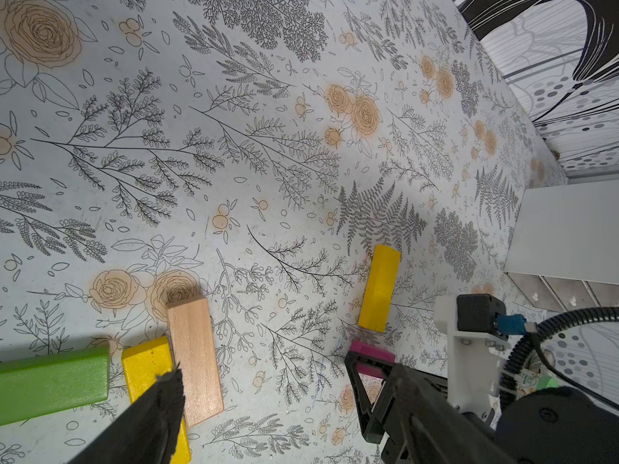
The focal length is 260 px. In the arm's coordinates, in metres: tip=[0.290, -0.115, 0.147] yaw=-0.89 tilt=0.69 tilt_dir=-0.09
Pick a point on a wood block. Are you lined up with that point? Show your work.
Wood block: at (188, 314)
Where the gripper would land if it went straight down: (203, 303)
Gap right in the image ≈ -0.012 m
Gap up in the image ≈ -0.007 m
Image right, in the arm's axes = (cos(yaw), sin(yaw)) = (cos(-0.89), sin(-0.89)) = (0.629, -0.777)
Image up, in the arm's axes = (-sin(yaw), cos(yaw)) = (0.777, 0.629)
Move = gap right × image right + gap up × image up = -0.012 × (0.629, -0.777) + (-0.007) × (0.777, 0.629) = (-0.013, 0.005) m
New position = tip + move = (0.290, -0.115) + (-0.013, 0.005) = (0.277, -0.110) m
Length of the move = √((-0.013)² + 0.005²) = 0.014 m
Lined up (within 0.02 m)? 0.014 < 0.02, so yes
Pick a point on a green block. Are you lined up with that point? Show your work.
Green block: at (25, 389)
Where the gripper would land if it went straight down: (203, 303)
Gap right in the image ≈ -0.104 m
Gap up in the image ≈ -0.035 m
Image right, in the arm's axes = (cos(yaw), sin(yaw)) = (cos(-0.89), sin(-0.89)) = (0.629, -0.777)
Image up, in the arm's axes = (-sin(yaw), cos(yaw)) = (0.777, 0.629)
Move = gap right × image right + gap up × image up = -0.104 × (0.629, -0.777) + (-0.035) × (0.777, 0.629) = (-0.093, 0.059) m
New position = tip + move = (0.290, -0.115) + (-0.093, 0.059) = (0.197, -0.056) m
Length of the move = √((-0.093)² + 0.059²) = 0.110 m
Lined up (within 0.02 m)? 0.110 ≥ 0.02, so no
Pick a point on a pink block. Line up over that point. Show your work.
Pink block: at (363, 348)
Where the gripper would land if it went straight down: (203, 303)
Gap right in the image ≈ 0.177 m
Gap up in the image ≈ -0.072 m
Image right, in the arm's axes = (cos(yaw), sin(yaw)) = (cos(-0.89), sin(-0.89)) = (0.629, -0.777)
Image up, in the arm's axes = (-sin(yaw), cos(yaw)) = (0.777, 0.629)
Move = gap right × image right + gap up × image up = 0.177 × (0.629, -0.777) + (-0.072) × (0.777, 0.629) = (0.055, -0.183) m
New position = tip + move = (0.290, -0.115) + (0.055, -0.183) = (0.345, -0.298) m
Length of the move = √(0.055² + (-0.183)²) = 0.191 m
Lined up before moving (within 0.02 m)? 0.191 ≥ 0.02, so no
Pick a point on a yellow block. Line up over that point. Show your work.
Yellow block: at (386, 258)
Where the gripper would land if it went straight down: (203, 303)
Gap right in the image ≈ 0.204 m
Gap up in the image ≈ 0.024 m
Image right, in the arm's axes = (cos(yaw), sin(yaw)) = (cos(-0.89), sin(-0.89)) = (0.629, -0.777)
Image up, in the arm's axes = (-sin(yaw), cos(yaw)) = (0.777, 0.629)
Move = gap right × image right + gap up × image up = 0.204 × (0.629, -0.777) + 0.024 × (0.777, 0.629) = (0.147, -0.143) m
New position = tip + move = (0.290, -0.115) + (0.147, -0.143) = (0.437, -0.258) m
Length of the move = √(0.147² + (-0.143)²) = 0.205 m
Lined up before moving (within 0.02 m)? 0.205 ≥ 0.02, so no
